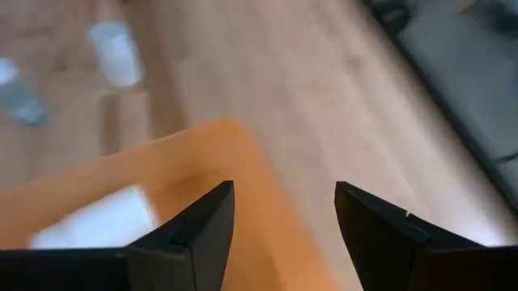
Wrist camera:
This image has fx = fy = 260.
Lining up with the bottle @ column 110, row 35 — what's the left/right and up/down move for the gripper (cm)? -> 15.0 to the left, then 6.7 up
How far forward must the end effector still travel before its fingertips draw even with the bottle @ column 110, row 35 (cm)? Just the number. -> 16.1
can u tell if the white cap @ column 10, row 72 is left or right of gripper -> left
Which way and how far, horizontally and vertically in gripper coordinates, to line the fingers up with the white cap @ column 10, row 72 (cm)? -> 20.9 to the left, then 3.8 up
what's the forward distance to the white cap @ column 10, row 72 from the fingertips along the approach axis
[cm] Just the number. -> 11.5
